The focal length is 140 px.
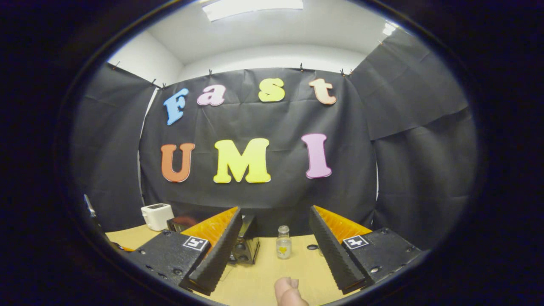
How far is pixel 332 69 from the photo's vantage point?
943mm

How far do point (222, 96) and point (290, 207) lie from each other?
3.156 feet

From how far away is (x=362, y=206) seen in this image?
71.7 cm

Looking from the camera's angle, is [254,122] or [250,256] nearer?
[250,256]

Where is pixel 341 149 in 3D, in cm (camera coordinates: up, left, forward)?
(4.8, -44.2, 80.1)

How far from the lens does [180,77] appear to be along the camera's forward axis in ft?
3.95

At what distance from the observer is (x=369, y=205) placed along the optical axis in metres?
0.71

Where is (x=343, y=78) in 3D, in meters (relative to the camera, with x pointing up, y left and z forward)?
(0.760, -0.612, 0.886)

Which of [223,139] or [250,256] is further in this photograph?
[223,139]

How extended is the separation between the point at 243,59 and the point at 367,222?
7.025 ft

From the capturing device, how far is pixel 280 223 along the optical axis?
0.72 meters

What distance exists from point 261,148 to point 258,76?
66.3 cm

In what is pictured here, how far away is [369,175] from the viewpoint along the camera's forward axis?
74.1 cm

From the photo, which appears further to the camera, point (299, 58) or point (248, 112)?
point (299, 58)

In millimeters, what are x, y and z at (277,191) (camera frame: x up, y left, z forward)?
(-232, -26, 755)

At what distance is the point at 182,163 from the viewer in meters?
0.77

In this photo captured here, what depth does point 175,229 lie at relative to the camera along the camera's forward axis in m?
0.37

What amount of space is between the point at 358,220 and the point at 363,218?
0.153 ft

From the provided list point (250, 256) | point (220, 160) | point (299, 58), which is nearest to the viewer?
point (250, 256)

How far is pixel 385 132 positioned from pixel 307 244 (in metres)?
0.86

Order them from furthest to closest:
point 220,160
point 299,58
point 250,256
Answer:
1. point 299,58
2. point 220,160
3. point 250,256

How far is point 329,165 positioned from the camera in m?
0.78

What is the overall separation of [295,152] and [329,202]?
0.41m
